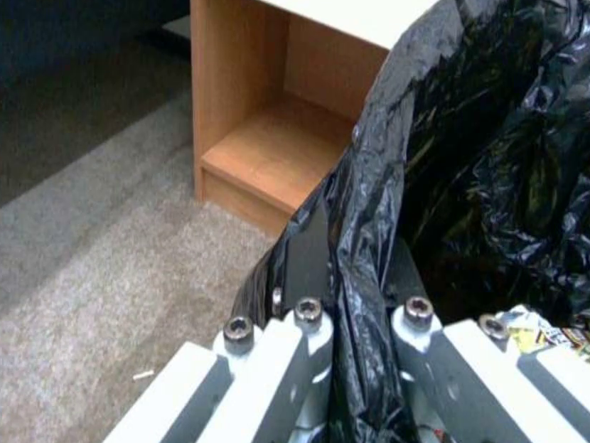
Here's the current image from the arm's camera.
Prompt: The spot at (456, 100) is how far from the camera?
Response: 0.151 m from the camera.

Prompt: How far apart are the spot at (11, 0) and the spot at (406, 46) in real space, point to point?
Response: approx 0.419 m

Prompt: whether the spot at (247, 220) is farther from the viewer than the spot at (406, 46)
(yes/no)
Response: yes

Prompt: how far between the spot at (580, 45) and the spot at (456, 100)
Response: My estimate is 0.064 m.

